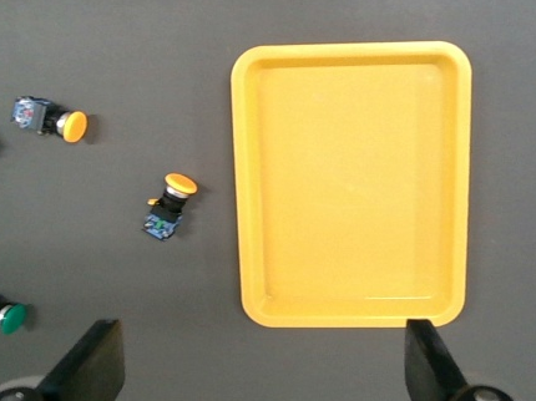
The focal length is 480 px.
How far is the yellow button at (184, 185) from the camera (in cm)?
54.9
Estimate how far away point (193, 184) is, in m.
0.583
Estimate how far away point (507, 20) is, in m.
0.542
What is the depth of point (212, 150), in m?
0.589
